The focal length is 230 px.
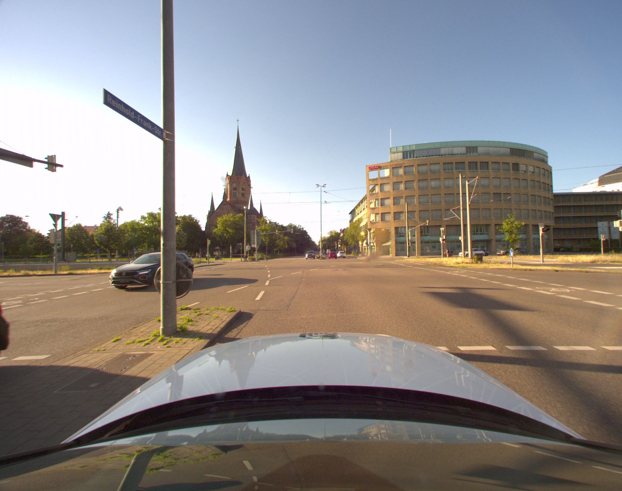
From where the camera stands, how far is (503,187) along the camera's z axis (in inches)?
2067

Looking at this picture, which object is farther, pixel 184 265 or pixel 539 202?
pixel 539 202

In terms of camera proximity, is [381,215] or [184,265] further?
[381,215]

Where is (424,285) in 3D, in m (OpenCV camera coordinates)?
(4.13, 1.55, 8.77)

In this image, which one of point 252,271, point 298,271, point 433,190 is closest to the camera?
point 298,271

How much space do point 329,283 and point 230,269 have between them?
40.4 feet

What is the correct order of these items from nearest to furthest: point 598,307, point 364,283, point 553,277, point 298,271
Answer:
point 598,307 → point 364,283 → point 553,277 → point 298,271

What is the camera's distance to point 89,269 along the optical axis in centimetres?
1812

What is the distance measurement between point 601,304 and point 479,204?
5547 centimetres

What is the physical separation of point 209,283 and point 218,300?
4.64 meters

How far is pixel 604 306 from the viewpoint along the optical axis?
5.56 m

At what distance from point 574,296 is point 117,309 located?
42.9 feet

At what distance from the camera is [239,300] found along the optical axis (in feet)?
23.4

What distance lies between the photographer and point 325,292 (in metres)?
7.92

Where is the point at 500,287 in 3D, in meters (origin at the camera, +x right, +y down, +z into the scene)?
(6.52, 1.52, 8.20)

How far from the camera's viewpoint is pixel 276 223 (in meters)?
69.2

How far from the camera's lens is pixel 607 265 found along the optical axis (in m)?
15.6

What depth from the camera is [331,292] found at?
790cm

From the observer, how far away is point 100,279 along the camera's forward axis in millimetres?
14604

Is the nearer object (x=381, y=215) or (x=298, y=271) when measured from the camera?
(x=298, y=271)

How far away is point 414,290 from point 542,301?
3174 mm

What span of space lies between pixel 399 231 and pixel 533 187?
32595mm

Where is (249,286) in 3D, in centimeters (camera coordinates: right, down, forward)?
(-279, 176, 983)
